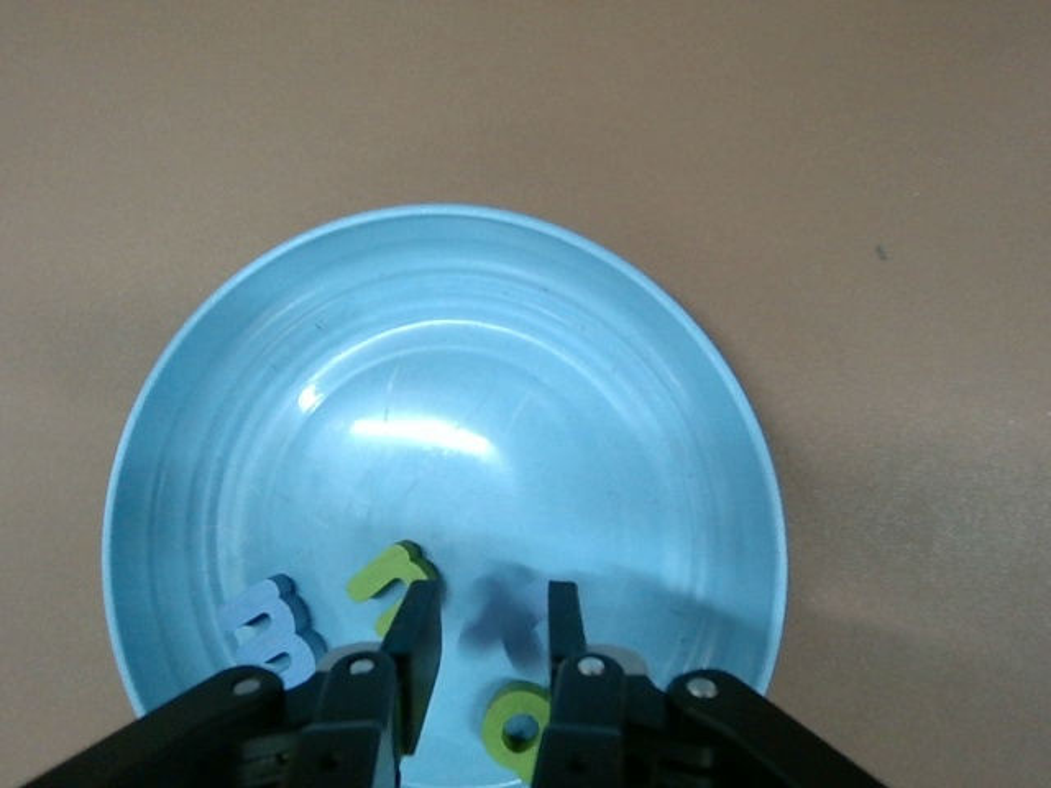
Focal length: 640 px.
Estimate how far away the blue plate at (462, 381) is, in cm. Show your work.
True span ≈ 19.5 cm
Edges: (109, 495), (777, 495)
Span in pixels = 777 - 109 = 668 px
Distance = focal length · true span / span in pixels = 640 · 19.5 / 668 = 18.7 cm
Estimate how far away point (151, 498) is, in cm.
19.8
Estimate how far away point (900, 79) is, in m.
0.193
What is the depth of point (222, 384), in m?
0.201
